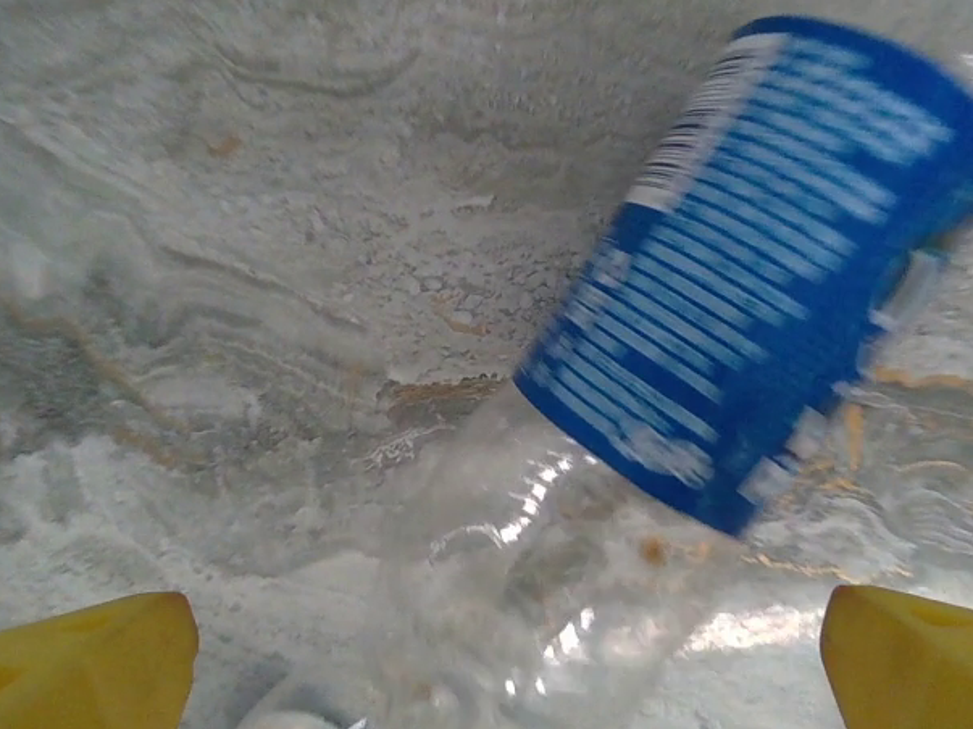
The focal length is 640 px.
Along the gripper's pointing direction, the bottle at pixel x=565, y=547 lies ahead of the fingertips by 7 centimeters.
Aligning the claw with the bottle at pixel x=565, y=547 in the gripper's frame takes 2 centimeters to the right and 4 centimeters down.
